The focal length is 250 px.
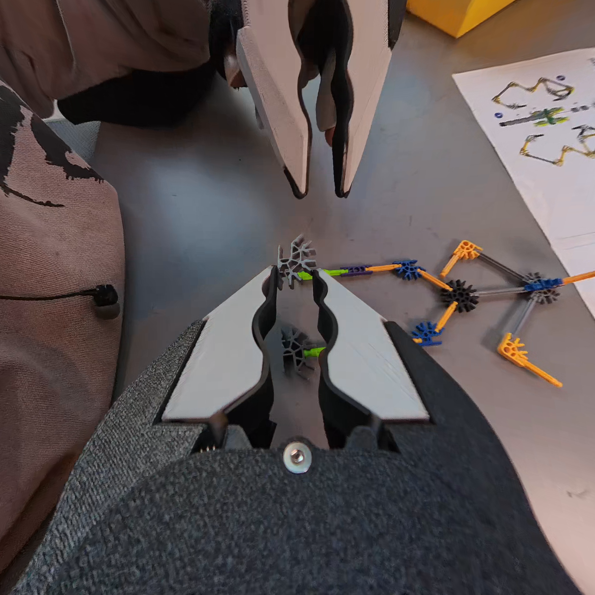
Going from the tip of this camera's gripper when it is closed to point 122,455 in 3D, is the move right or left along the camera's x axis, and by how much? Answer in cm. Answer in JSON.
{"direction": "left", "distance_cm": 3.9}

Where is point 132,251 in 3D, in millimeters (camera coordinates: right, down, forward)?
(-129, -36, 195)

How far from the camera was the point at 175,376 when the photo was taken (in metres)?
0.07

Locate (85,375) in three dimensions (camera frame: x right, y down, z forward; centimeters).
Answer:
(-12.4, 4.6, 14.6)

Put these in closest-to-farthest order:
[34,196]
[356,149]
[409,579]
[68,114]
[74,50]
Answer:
[409,579] < [356,149] < [34,196] < [74,50] < [68,114]

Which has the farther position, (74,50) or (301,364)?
(74,50)

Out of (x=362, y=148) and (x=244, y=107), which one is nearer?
(x=362, y=148)

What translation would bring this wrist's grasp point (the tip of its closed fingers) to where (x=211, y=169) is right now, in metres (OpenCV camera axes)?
(-0.075, -0.097, 0.065)

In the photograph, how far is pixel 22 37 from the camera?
197mm

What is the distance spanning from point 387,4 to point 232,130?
15.8cm

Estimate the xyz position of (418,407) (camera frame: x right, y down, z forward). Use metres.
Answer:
(0.032, 0.029, 0.066)

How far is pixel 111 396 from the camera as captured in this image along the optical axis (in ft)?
0.51

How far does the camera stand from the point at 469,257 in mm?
178

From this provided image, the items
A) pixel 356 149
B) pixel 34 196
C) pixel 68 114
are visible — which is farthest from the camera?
pixel 68 114

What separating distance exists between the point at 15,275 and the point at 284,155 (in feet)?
0.48

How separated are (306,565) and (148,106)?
0.31 meters

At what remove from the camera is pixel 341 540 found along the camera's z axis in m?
0.04

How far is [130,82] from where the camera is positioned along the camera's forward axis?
0.733 ft

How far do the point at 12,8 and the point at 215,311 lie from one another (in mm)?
293

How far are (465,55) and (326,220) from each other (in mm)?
233

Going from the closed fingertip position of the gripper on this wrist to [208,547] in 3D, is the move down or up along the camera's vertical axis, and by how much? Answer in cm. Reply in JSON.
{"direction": "down", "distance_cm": 5.5}

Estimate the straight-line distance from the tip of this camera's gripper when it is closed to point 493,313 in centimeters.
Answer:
13.4

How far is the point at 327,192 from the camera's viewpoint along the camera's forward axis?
20.4 cm

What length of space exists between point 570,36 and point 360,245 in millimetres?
317

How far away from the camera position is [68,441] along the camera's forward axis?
13.2 cm

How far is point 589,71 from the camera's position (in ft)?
0.75

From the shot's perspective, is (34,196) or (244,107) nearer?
(34,196)
